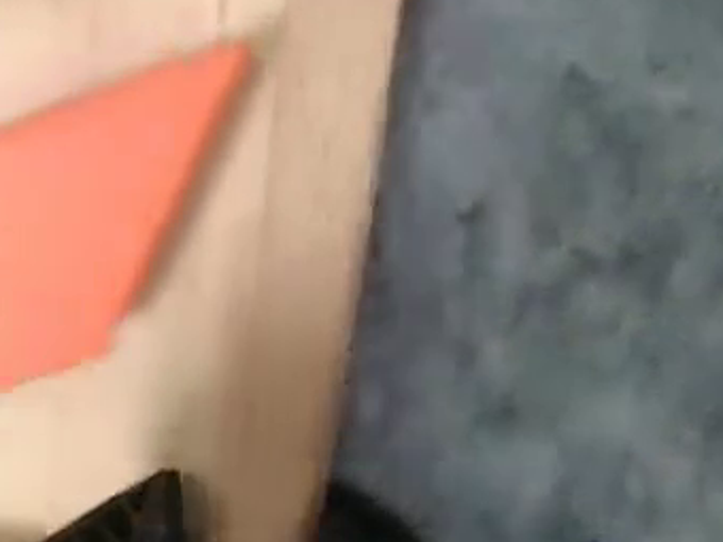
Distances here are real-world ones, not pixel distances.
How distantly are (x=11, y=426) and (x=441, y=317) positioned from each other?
56mm

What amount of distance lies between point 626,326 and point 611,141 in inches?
0.82

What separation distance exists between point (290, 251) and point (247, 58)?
0.021m

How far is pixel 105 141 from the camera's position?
0.332 feet

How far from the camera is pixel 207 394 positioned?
0.118m

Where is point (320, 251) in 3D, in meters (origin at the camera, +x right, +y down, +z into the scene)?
(-0.005, -0.002, 0.107)

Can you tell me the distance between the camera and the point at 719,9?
4.02 inches

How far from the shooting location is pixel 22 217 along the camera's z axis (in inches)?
4.05

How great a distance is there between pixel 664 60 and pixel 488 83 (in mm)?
17

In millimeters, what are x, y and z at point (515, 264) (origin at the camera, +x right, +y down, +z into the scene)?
(17, -1, 109)

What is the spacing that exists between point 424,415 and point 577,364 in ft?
0.059

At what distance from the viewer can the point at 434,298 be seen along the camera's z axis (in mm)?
109

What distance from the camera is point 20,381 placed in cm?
10.8

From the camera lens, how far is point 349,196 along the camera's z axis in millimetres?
105

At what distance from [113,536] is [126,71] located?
5.2 centimetres

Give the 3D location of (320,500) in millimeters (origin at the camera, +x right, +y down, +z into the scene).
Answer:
(-5, 28, 118)

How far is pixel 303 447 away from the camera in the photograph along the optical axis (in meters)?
0.115

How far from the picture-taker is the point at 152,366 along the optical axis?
0.117 metres
